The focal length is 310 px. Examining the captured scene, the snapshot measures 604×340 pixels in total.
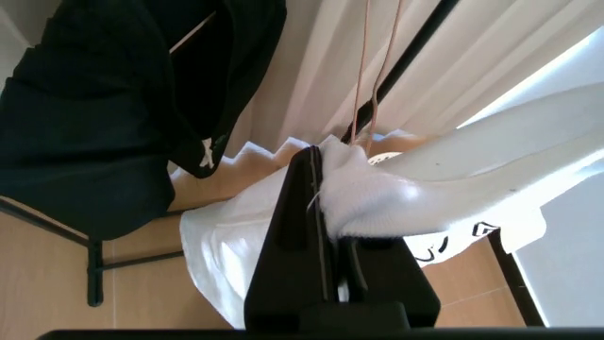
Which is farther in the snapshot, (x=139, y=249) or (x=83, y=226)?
(x=139, y=249)

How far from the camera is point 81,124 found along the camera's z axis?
0.904ft

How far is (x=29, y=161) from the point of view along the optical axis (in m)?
0.266

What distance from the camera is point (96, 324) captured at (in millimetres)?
1014

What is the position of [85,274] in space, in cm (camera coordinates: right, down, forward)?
(-76.7, 38.2, 108.0)

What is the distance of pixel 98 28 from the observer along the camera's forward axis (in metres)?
0.245

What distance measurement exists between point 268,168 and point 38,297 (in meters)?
0.941

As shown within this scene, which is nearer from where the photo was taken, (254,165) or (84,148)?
(84,148)

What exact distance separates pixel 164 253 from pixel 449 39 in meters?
1.202

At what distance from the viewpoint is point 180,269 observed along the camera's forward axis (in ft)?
3.818

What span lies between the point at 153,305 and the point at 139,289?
0.257ft

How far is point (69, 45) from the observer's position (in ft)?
0.785

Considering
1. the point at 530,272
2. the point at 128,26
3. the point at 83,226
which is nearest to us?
the point at 128,26

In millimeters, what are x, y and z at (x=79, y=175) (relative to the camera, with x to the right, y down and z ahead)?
(-224, 8, 309)

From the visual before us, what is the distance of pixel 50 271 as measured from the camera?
1056 millimetres

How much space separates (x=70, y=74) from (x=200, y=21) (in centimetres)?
23.4

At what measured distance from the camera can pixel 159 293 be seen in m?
1.110

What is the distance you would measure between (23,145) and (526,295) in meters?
1.626

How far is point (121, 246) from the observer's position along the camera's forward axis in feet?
3.768

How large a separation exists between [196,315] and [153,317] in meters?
0.146

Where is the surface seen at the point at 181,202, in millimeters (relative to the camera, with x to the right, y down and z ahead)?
(-491, 145, 1262)

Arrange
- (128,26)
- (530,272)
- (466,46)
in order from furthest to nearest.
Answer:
(530,272)
(466,46)
(128,26)

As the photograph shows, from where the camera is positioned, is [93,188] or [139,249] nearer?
[93,188]
